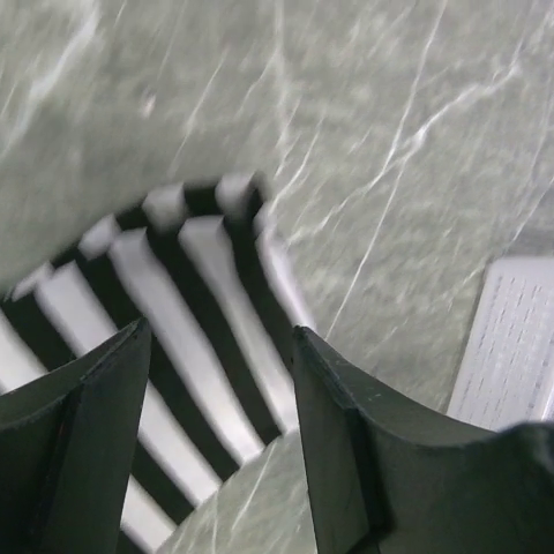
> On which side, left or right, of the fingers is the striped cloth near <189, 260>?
Left
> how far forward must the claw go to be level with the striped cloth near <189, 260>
2.5 in
